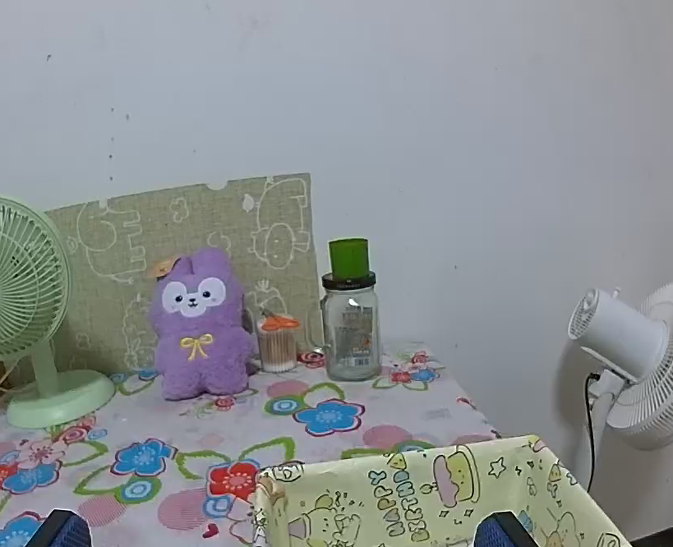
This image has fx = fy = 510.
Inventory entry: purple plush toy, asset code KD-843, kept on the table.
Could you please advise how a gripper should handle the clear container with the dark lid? Grip it gently but firmly around the body, as it looks like glass and could break.
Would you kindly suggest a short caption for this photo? Tabletop with a floral cover
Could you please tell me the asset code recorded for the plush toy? KD-843
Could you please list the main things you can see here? There are two fans, a purple plush toy, a clear jar with a green object on top, a small container of cotton swabs and a yellow printed box.
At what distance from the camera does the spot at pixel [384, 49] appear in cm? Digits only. 75.0
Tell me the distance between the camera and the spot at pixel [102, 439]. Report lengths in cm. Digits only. 54.2
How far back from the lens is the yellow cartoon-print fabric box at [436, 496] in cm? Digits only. 31.2
